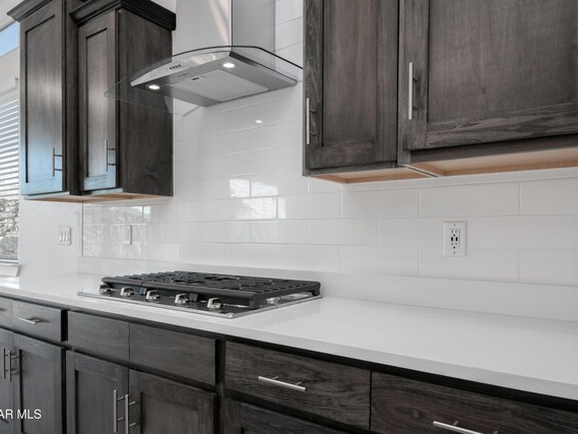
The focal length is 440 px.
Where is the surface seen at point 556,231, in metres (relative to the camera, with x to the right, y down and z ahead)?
(0.83, 0.04, 1.35)

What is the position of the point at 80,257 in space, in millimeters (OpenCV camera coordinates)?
(-1396, 273, 2946)

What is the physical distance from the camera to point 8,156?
3.67 meters

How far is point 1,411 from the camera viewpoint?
2243 millimetres

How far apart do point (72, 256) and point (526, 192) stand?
282 centimetres

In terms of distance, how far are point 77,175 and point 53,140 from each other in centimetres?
25

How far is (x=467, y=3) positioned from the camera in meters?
1.18

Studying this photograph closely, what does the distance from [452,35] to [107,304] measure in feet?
4.83

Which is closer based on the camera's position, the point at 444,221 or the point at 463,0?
the point at 463,0

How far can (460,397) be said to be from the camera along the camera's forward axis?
0.89 meters

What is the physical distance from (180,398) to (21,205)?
2804 mm

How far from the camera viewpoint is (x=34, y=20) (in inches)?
103

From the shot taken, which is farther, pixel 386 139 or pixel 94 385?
pixel 94 385

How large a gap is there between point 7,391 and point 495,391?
230 centimetres

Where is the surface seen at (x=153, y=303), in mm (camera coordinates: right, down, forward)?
(-487, 312, 1581)

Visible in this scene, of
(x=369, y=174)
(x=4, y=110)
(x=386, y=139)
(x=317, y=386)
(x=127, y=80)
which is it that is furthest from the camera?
(x=4, y=110)

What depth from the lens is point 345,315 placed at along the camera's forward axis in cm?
139

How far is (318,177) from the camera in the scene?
1.60m

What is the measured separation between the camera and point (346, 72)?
4.77ft

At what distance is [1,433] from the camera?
225 centimetres

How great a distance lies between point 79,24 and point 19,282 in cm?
145

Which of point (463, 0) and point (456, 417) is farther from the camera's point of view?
point (463, 0)

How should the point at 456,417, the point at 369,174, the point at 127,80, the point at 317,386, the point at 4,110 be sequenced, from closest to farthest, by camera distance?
1. the point at 456,417
2. the point at 317,386
3. the point at 369,174
4. the point at 127,80
5. the point at 4,110
